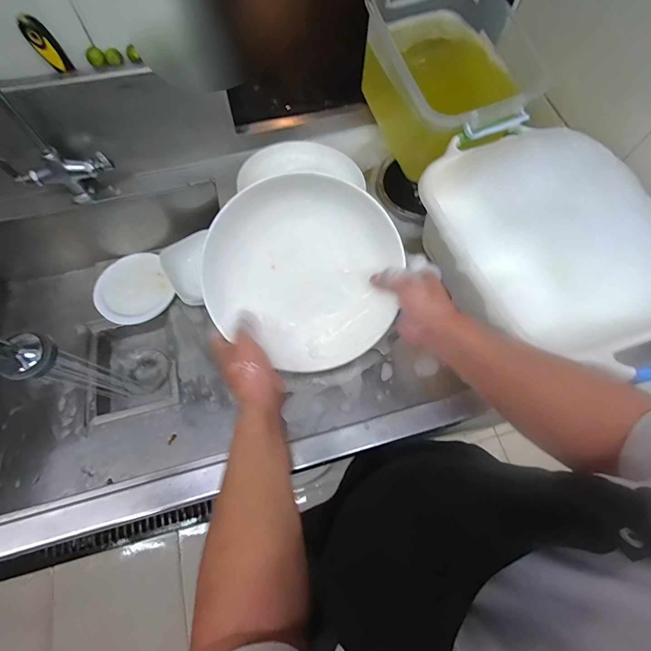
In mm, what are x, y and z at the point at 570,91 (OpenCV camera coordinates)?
(444, -423, 655)

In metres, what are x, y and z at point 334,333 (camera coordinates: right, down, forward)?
(0.013, 0.011, 0.507)

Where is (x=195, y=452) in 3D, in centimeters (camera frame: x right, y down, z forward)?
(-27.3, 26.8, 76.0)

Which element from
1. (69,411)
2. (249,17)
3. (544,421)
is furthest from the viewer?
(249,17)

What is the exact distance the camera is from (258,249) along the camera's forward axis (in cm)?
46.7

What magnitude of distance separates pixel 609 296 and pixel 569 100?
41.2 cm

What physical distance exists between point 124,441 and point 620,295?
0.89 meters

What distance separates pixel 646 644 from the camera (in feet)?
0.52

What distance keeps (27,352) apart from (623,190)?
82.7 centimetres

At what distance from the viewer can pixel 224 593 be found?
307mm

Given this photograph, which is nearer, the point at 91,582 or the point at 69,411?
the point at 69,411

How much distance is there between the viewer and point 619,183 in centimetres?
49.6

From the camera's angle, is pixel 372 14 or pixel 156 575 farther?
pixel 156 575

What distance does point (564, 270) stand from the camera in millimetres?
522

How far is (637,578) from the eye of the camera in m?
0.19

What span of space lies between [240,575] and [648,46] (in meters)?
0.88

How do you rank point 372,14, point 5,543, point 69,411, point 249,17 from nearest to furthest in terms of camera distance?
point 5,543 → point 372,14 → point 69,411 → point 249,17

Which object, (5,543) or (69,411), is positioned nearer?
(5,543)

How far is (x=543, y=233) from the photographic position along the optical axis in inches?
20.48

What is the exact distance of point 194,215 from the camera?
91.5cm

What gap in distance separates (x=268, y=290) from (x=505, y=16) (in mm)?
665

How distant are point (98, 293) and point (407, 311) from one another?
2.466 feet

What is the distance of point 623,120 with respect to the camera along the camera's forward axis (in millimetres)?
625
